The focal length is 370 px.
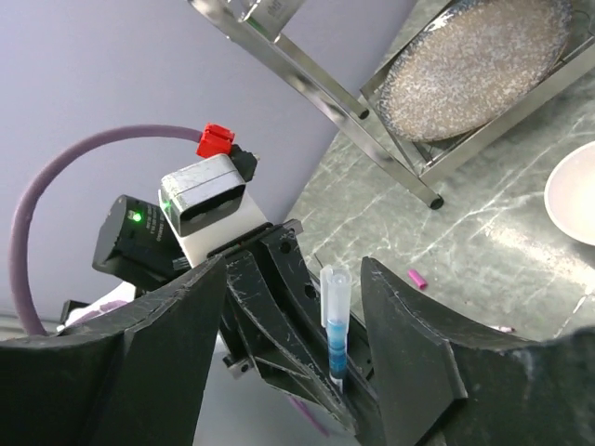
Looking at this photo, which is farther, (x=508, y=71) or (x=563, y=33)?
(x=508, y=71)

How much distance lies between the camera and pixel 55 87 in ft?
1.752

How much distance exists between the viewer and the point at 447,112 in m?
0.520

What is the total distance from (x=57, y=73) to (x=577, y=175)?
2.261 feet

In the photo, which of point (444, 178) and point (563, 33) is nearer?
point (563, 33)

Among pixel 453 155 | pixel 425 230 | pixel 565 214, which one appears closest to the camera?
pixel 565 214

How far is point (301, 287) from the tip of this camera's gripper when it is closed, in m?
0.086

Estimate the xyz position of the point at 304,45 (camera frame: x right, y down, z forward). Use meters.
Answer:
(0.000, -0.328, 0.678)

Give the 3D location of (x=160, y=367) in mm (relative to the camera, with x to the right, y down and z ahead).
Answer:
(-33, 34, 84)

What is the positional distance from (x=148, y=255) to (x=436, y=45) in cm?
56.7

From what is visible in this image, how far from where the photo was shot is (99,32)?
1.733 ft

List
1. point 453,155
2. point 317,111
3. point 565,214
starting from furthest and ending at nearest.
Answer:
1. point 317,111
2. point 453,155
3. point 565,214

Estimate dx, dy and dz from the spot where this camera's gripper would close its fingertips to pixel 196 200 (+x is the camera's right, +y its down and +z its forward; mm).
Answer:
(-51, -29, 43)

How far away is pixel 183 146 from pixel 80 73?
0.610ft

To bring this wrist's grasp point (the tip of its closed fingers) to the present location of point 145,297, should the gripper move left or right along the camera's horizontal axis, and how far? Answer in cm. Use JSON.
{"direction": "left", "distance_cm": 3.9}

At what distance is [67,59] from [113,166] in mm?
171

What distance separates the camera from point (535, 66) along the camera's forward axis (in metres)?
0.447

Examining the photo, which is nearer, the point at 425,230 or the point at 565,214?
the point at 565,214

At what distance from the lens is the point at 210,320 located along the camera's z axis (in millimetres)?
125

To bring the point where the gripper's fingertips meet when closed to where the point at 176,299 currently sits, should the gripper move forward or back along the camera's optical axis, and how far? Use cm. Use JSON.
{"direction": "back", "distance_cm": 5.2}

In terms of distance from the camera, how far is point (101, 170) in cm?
61.1

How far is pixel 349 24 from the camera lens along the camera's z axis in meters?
0.700

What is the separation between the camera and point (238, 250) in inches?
8.92

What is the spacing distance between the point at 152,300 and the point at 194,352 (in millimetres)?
22

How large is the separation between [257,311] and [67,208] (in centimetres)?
55.1

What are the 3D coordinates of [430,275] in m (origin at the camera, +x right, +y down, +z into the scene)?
(0.176, 0.076, 0.508)

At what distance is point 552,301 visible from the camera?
40.0cm
